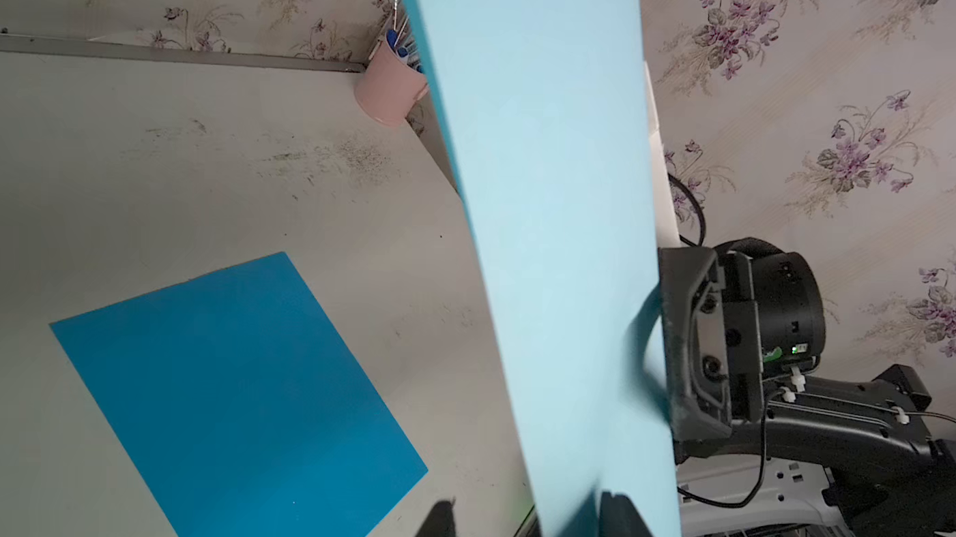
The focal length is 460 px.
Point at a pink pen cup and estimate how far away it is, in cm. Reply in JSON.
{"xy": [390, 86], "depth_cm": 76.4}
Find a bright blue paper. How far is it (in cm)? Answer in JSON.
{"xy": [272, 453], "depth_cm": 43.5}
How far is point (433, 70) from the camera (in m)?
0.049
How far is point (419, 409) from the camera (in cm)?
56.5
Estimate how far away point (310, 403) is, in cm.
48.3
